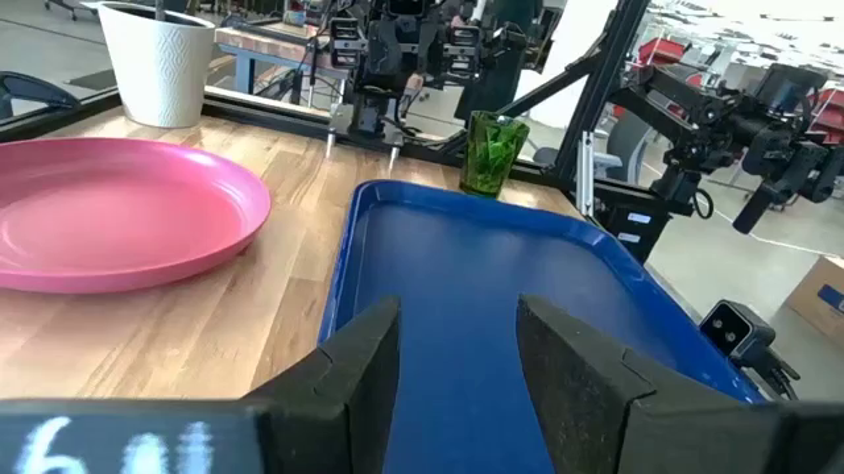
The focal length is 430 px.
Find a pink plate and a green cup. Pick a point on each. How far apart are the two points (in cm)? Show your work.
Pink plate: pixel (129, 212), depth ≈ 40.4 cm
Green cup: pixel (499, 132), depth ≈ 61.3 cm
Offset across the image ≈ 40.9 cm
Depth offset = 61.3 - 40.4 = 20.9 cm
Distance = sqrt(offset across the image^2 + depth offset^2) = sqrt(40.9^2 + 20.9^2) = 45.9 cm
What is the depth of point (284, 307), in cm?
33.9
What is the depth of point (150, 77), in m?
0.562
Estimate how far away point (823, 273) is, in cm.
261.5
